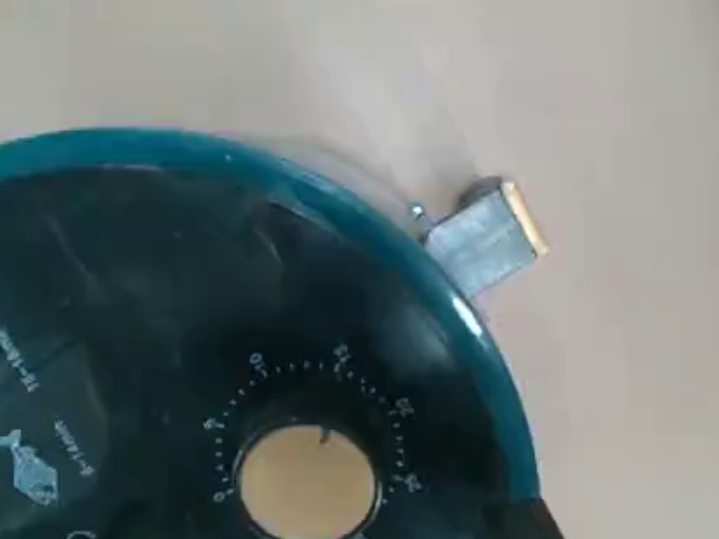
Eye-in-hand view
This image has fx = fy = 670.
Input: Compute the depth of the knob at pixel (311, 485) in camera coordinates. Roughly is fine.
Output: about 146 mm
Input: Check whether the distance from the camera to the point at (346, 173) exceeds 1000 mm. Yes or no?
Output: no
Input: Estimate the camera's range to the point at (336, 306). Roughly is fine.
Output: about 162 mm
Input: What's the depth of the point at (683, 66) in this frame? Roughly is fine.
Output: about 411 mm
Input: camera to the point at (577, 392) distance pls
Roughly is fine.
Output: about 436 mm
